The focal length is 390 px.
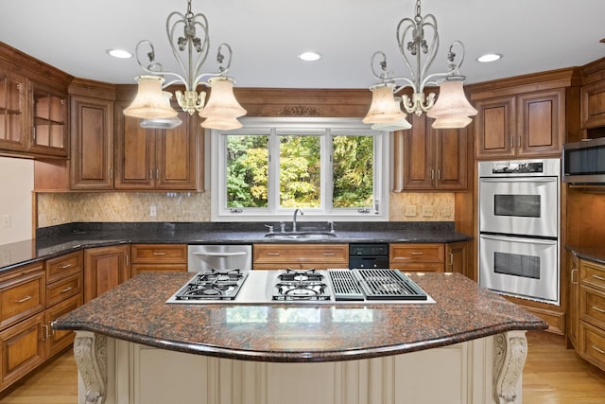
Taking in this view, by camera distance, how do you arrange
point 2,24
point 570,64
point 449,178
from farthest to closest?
point 449,178, point 570,64, point 2,24

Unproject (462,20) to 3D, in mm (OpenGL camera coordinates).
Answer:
(991, 1122, -2422)

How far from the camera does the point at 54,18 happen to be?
7.84 feet

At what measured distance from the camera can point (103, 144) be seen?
3799mm

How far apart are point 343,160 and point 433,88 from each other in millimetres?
1162

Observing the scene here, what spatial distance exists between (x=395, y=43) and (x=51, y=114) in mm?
2940

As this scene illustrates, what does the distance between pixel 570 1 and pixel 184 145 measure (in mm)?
3216

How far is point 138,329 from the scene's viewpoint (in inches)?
54.4

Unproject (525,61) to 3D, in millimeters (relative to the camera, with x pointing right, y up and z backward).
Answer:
(1779, 1125, -3129)

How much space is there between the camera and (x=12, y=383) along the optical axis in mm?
2582

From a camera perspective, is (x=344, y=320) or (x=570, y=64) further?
(x=570, y=64)

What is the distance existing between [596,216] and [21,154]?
4769 millimetres

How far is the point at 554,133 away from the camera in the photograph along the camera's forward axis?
11.1 feet

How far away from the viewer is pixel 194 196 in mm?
4211

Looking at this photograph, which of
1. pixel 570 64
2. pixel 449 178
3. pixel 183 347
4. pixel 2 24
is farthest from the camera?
pixel 449 178

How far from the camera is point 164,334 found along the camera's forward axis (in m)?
1.34

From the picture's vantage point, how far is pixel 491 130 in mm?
3695

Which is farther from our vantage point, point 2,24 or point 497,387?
point 2,24

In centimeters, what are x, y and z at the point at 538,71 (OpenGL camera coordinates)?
(203, 112, -338)

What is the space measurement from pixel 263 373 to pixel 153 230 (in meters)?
3.00

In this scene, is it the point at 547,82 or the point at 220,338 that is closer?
the point at 220,338

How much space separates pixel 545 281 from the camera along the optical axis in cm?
342

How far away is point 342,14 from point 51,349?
3181 mm
